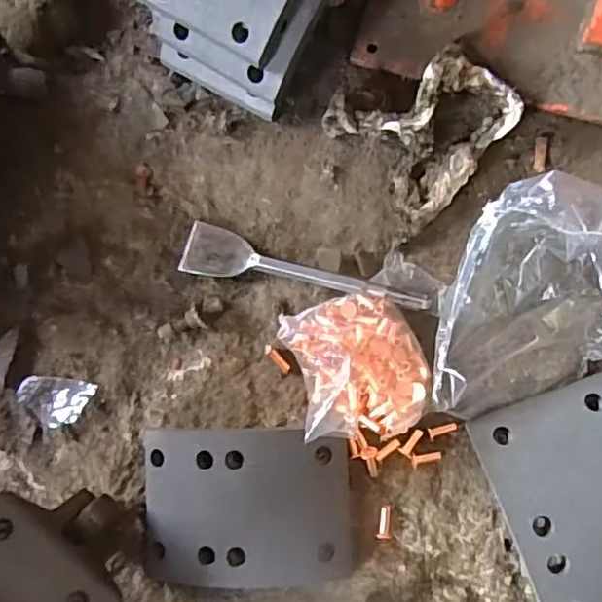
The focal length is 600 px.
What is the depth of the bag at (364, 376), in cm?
51.4
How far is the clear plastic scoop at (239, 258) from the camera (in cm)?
54.6
